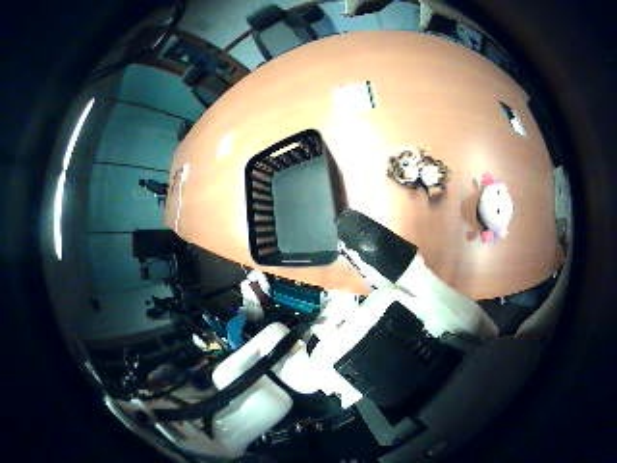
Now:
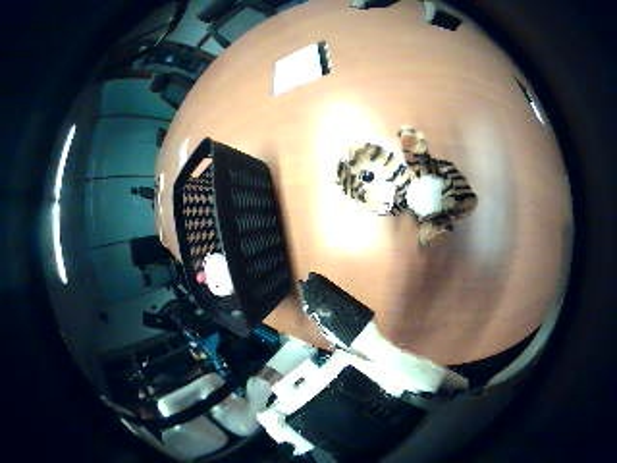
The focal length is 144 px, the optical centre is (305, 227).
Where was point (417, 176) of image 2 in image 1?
[425, 166]
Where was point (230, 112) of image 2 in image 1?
[292, 118]
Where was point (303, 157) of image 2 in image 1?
[360, 156]
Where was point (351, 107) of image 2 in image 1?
[389, 131]
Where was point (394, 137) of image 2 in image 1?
[412, 150]
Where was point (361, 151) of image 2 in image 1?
[403, 152]
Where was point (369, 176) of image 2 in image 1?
[406, 164]
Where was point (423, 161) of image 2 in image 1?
[428, 159]
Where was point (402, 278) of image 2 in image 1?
[421, 225]
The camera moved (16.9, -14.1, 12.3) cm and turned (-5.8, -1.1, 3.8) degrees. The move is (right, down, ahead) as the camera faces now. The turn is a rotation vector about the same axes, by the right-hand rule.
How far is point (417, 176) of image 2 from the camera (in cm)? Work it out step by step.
In image 1: (425, 166)
Lens distortion: too large to triangulate
Depth by eye ≈ 12.8 cm
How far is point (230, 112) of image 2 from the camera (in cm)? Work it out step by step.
In image 1: (292, 118)
Lens distortion: too large to triangulate
Depth by eye ≈ 36.5 cm
